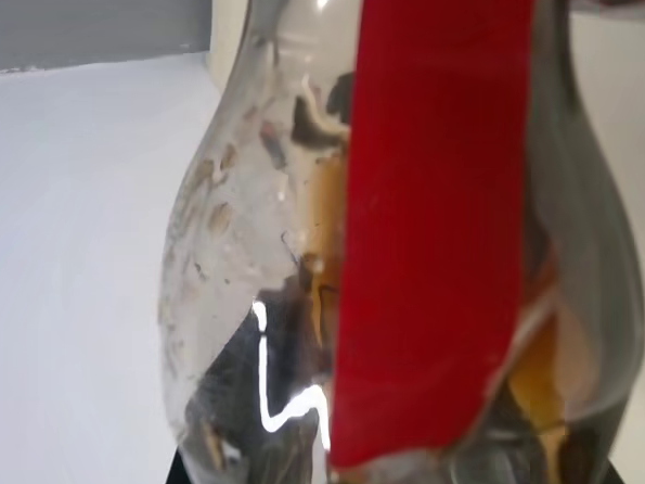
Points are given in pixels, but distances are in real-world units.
[INFO] direct distance the spot at x=348, y=395–the spot at x=350, y=424: 0.5 cm
[INFO] the spot at x=377, y=432 camera range: 7.0 cm
[INFO] camera-to-spot at x=350, y=424 distance: 7.1 cm
